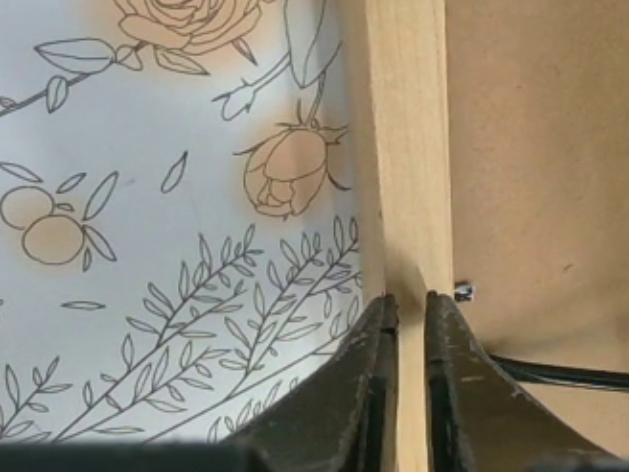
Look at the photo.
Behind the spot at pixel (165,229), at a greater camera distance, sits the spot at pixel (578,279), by 3 cm.
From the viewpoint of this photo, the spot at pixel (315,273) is 16 cm away.
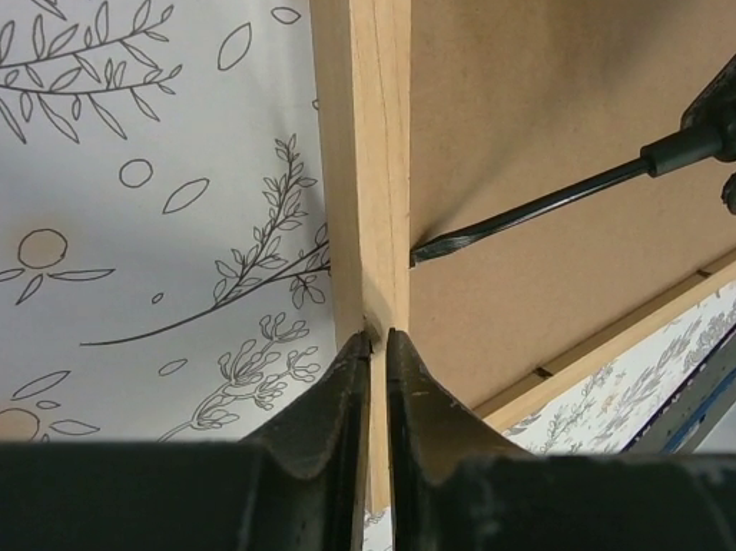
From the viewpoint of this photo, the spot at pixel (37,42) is 9 cm away.
